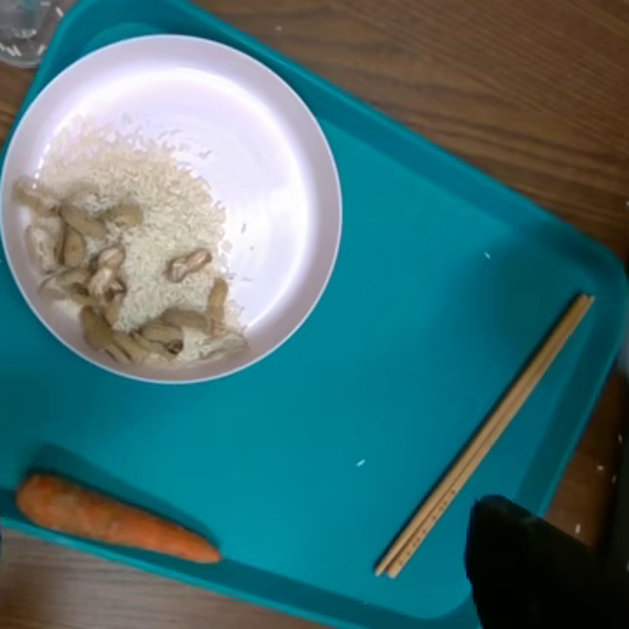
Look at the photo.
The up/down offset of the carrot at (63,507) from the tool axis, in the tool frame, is 0.15 m down.
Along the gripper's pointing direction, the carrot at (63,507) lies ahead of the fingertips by 0.16 m.
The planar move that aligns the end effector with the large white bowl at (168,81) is 0.04 m to the left and 0.05 m up.
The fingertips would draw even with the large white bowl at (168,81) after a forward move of 0.26 m.
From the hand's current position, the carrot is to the left.
